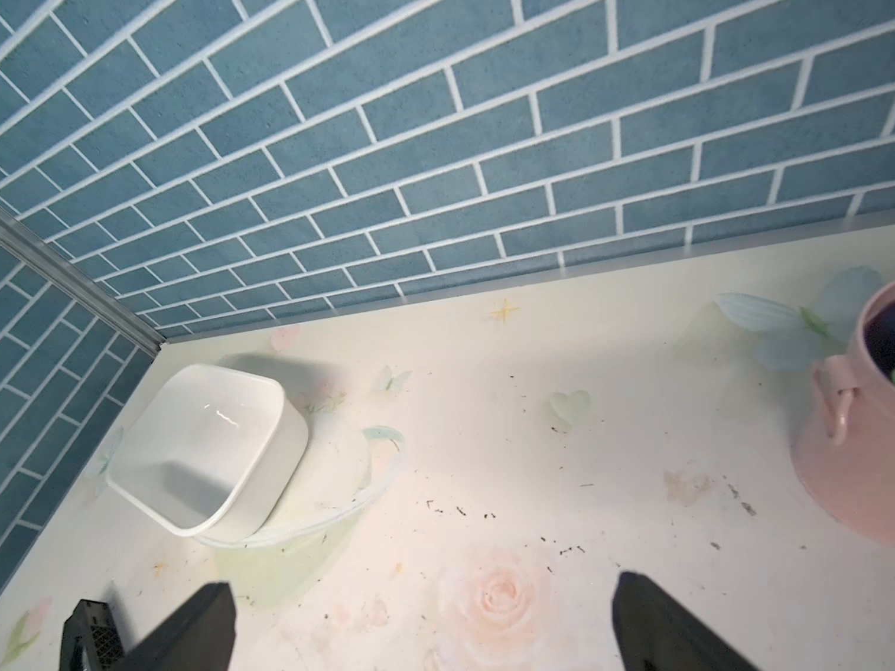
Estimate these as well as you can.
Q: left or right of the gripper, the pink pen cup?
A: right
